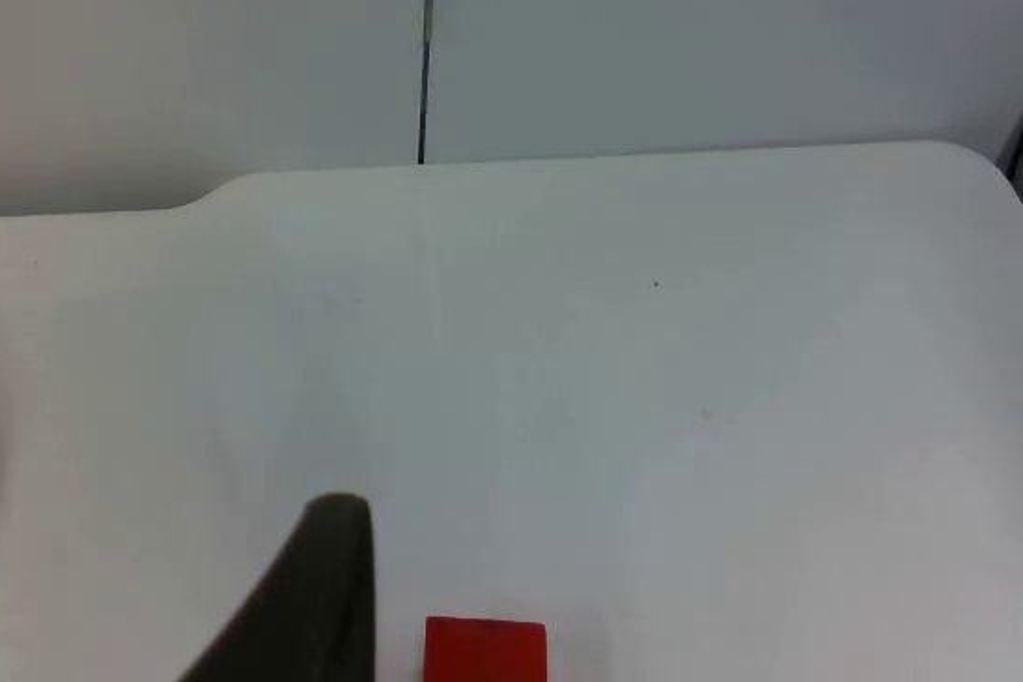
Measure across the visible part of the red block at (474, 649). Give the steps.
True size ≈ 4.9 cm
Endpoints: (424, 649), (547, 649)
Size in the image = 547 - 424 = 123 px
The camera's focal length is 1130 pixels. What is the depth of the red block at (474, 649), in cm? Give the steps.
Depth = focal length × true size / size in the image = 1130 × 4.9 / 123 = 45.0 cm
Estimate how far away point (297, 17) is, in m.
0.612
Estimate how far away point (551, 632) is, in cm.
51.0
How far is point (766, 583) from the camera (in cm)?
53.0
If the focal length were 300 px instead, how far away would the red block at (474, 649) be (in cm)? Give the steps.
Depth = focal length × true size / size in the image = 300 × 4.9 / 123 = 12.0 cm
